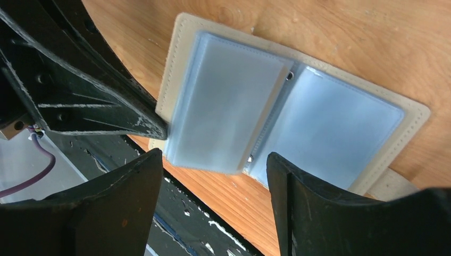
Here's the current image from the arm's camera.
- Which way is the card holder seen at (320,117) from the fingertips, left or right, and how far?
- Measured sideways from the fingers, the position of the card holder seen at (320,117) is 2.8 inches right.
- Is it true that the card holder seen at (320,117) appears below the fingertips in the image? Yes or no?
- No.
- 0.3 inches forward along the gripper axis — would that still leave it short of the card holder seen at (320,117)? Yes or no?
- yes
